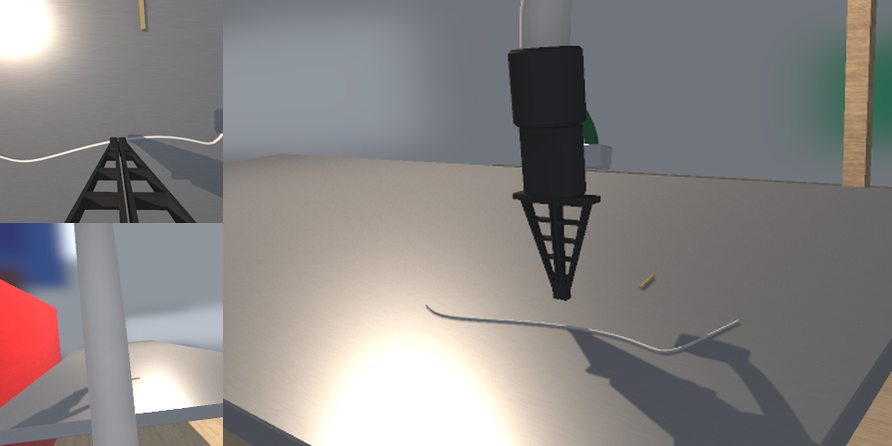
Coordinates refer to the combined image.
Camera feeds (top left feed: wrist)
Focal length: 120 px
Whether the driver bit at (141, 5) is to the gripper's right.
Yes.
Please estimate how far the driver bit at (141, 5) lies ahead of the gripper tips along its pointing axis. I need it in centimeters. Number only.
1.6
